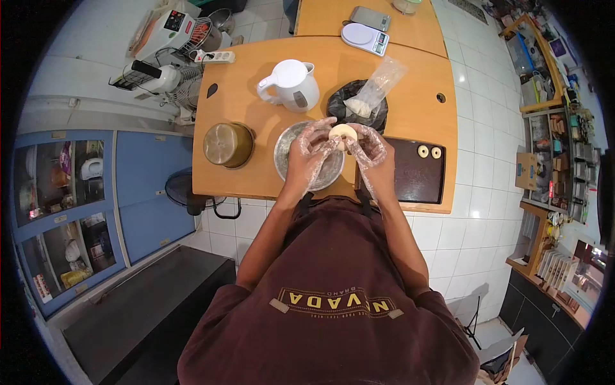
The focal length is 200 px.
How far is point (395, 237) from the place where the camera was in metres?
0.35

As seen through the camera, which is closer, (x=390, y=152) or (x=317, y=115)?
(x=390, y=152)

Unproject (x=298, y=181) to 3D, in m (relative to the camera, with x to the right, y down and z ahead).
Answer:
(-0.022, -0.032, 0.337)

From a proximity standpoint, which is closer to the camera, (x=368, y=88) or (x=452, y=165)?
(x=368, y=88)

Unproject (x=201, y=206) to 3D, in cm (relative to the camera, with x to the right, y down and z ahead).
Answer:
(-80.4, 5.0, 128.2)

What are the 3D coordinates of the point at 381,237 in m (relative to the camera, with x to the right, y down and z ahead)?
(0.160, 0.085, 0.422)

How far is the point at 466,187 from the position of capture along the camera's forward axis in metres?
1.32

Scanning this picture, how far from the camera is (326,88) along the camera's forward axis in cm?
68.8

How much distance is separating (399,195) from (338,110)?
1.304 ft

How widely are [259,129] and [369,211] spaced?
0.55 m

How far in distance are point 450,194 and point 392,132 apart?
367mm

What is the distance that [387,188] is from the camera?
0.33 m

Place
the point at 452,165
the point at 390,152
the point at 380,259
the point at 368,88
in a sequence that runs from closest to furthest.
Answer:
the point at 390,152 < the point at 380,259 < the point at 368,88 < the point at 452,165

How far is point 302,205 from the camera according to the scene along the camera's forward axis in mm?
575

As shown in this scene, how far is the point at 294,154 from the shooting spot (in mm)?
339

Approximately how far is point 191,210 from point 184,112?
2.712 feet

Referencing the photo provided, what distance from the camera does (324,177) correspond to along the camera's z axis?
2.343ft

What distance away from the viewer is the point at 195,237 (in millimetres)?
1572

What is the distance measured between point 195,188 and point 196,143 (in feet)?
0.70

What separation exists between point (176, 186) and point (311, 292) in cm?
137.3

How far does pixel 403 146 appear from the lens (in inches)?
26.84

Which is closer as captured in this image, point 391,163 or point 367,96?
point 391,163

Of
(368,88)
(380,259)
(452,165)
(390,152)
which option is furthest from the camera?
(452,165)
